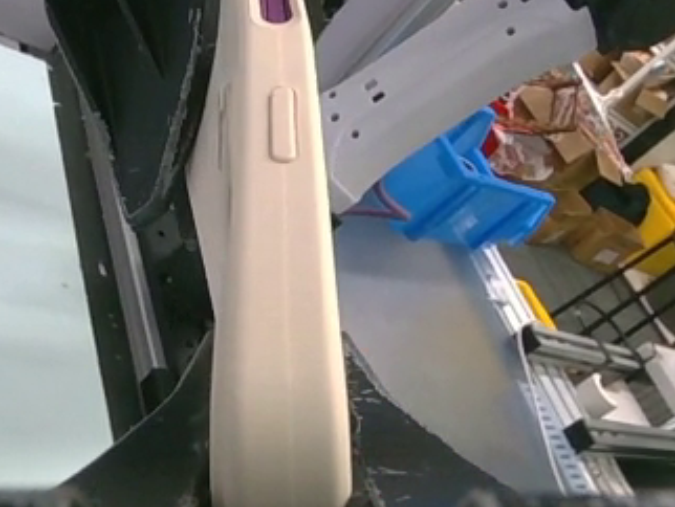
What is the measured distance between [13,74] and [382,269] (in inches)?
15.81

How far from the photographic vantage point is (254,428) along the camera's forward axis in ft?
0.243

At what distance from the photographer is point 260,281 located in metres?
0.082

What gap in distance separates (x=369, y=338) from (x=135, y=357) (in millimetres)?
265

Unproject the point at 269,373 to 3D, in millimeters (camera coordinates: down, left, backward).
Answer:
(11, 6, -77)

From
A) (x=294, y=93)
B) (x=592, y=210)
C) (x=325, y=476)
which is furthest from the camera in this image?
(x=592, y=210)

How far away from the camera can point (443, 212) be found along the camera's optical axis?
91.8 centimetres

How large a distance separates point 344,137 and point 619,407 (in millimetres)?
650

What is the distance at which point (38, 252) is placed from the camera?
1.770ft

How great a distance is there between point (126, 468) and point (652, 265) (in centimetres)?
409.1

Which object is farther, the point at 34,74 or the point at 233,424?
the point at 34,74

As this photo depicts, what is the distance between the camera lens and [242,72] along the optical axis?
0.100 metres

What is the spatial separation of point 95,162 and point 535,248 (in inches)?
137.40

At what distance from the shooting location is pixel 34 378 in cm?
47.1

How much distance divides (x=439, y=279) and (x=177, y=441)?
84.6cm

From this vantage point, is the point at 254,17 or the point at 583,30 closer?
the point at 254,17

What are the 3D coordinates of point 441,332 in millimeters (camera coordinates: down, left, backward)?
(80, -105, -848)

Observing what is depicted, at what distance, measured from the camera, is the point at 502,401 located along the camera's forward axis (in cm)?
84.3

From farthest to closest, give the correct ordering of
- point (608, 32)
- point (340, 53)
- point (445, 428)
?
point (340, 53)
point (445, 428)
point (608, 32)

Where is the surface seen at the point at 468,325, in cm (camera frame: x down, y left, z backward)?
(7.8, -14.1, -90.1)

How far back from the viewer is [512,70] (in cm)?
49.0

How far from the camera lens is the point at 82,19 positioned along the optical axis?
0.760ft

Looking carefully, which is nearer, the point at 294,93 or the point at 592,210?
the point at 294,93
